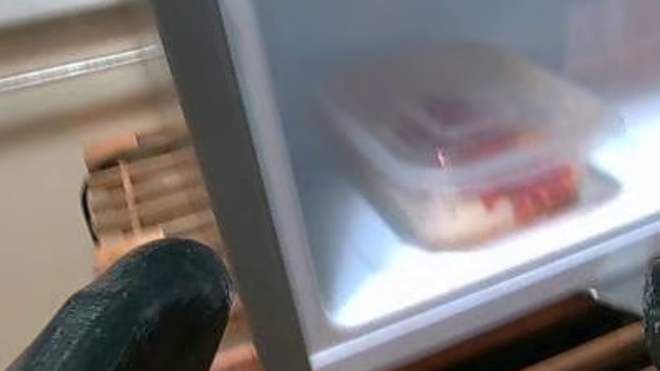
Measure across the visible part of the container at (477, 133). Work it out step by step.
True size ≈ 14.7 cm
Opposite edges: (361, 178), (587, 92)
Apparent size = sqrt((587 - 361)^2 + (178 - 92)^2) = 242 px
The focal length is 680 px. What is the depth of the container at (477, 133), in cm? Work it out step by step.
Depth = focal length * true size / apparent size = 680 * 14.7 / 242 = 41.3 cm
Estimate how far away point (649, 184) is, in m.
0.394
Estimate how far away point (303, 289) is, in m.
0.297
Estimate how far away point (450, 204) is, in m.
0.365
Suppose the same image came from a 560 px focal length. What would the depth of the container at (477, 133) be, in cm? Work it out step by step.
Depth = focal length * true size / apparent size = 560 * 14.7 / 242 = 34.0 cm
